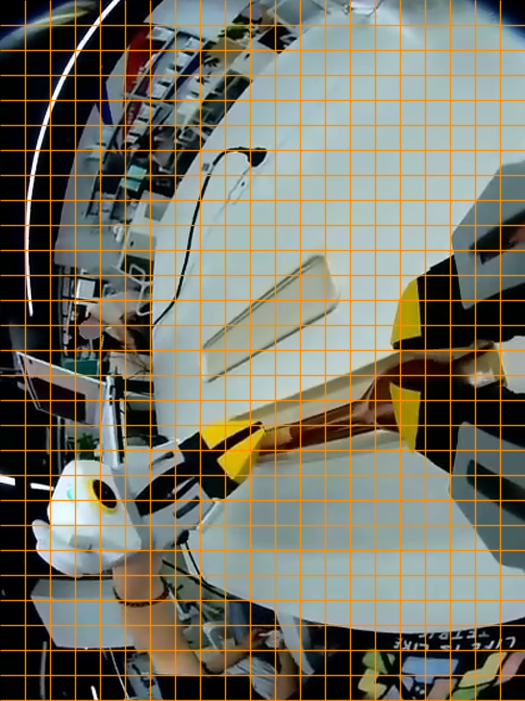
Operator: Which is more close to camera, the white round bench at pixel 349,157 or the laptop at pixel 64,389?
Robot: The white round bench.
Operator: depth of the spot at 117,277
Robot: 2.018 metres.
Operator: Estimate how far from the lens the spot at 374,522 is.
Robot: 0.145 metres.
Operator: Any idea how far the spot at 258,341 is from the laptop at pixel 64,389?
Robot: 0.553 metres.
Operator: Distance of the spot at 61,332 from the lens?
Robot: 5.090 metres.
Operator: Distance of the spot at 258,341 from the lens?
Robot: 0.280 metres.
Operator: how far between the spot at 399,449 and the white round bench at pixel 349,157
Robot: 0.265 metres.
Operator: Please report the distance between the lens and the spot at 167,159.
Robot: 3.070 metres.
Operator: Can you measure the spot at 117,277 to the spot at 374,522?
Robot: 2.444 metres.
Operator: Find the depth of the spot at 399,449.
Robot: 0.144 metres.
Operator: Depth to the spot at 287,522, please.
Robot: 0.211 metres.
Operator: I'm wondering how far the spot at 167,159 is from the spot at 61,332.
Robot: 4.711 metres.
